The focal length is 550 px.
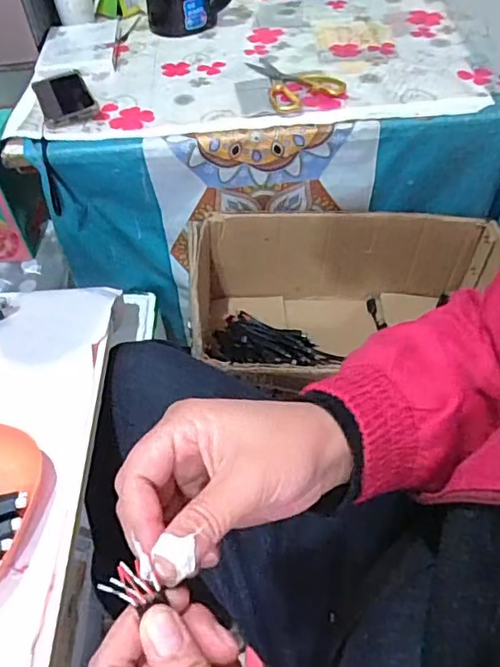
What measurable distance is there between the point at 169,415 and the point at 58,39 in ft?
2.810

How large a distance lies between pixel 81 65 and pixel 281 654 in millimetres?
825

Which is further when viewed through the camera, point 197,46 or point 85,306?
point 197,46

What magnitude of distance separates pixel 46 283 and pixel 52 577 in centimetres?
68.9

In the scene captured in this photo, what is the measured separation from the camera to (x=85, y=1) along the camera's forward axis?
3.020 ft

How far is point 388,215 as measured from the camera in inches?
32.45

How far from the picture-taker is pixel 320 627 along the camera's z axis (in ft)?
1.513

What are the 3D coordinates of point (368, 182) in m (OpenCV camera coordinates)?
(0.170, -0.221, 0.786)

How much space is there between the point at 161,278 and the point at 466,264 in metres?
0.494

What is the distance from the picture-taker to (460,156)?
752 millimetres

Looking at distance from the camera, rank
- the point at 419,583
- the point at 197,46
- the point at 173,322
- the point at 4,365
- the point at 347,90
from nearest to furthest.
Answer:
1. the point at 419,583
2. the point at 4,365
3. the point at 347,90
4. the point at 197,46
5. the point at 173,322

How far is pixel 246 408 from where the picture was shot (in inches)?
12.11

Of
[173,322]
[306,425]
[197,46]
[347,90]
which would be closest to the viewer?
[306,425]

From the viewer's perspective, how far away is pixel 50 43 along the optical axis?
0.868m

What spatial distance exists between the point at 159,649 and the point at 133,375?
1.031 feet

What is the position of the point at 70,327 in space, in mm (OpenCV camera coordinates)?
(-182, -8, 546)

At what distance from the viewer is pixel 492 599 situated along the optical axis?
25.7 cm

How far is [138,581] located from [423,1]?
1.058 meters

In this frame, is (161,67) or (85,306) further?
(161,67)

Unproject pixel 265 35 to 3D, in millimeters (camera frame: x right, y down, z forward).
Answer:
(28, -514, 888)

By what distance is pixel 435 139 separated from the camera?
730 mm

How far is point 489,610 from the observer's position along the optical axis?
0.844 feet

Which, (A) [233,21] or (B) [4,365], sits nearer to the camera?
(B) [4,365]
